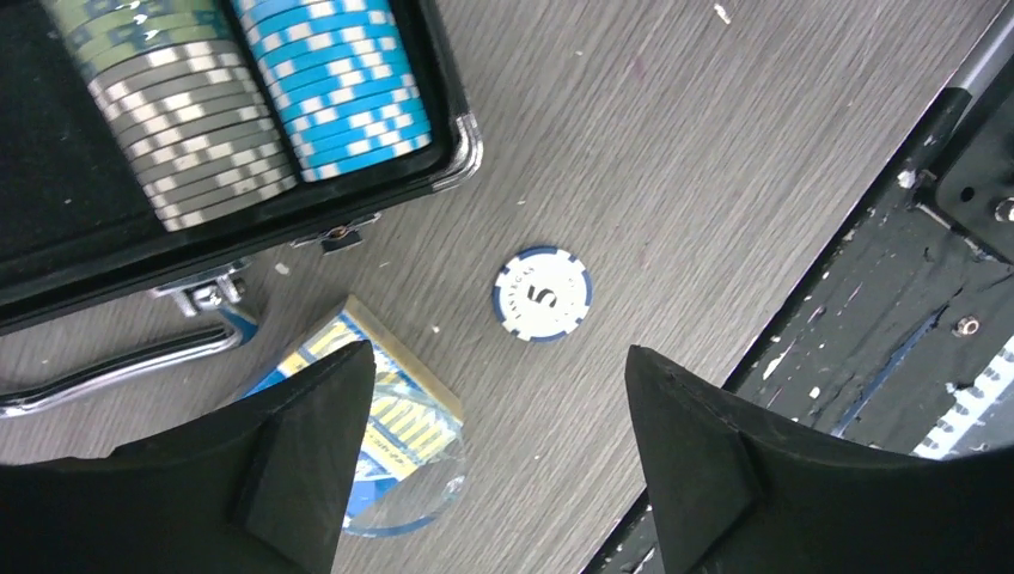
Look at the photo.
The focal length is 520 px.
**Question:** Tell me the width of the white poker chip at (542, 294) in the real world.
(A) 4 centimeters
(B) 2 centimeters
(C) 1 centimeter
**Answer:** (A) 4 centimeters

